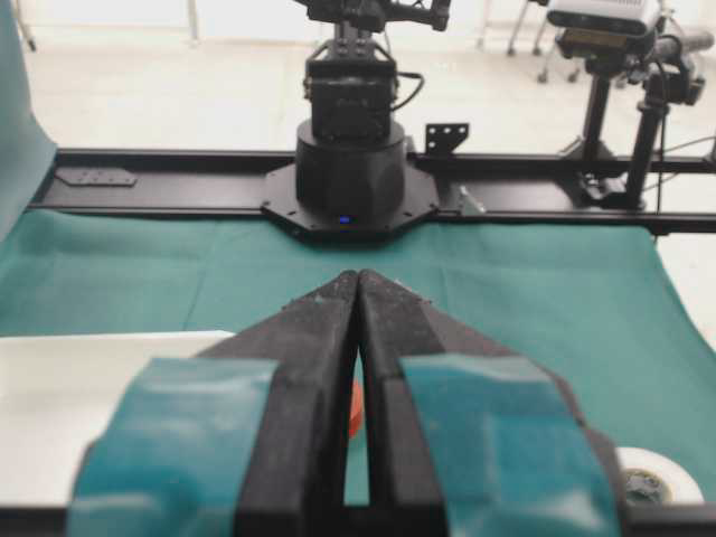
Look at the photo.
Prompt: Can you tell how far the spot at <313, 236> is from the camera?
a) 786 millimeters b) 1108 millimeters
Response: a

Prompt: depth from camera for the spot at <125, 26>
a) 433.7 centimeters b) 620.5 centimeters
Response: a

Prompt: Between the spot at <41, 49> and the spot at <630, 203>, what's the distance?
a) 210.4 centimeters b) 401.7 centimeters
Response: b

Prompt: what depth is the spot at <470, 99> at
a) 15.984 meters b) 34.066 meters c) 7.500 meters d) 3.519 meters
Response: d

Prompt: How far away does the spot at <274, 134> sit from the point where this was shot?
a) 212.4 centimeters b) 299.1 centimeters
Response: b

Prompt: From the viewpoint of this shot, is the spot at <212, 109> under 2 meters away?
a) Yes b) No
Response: b

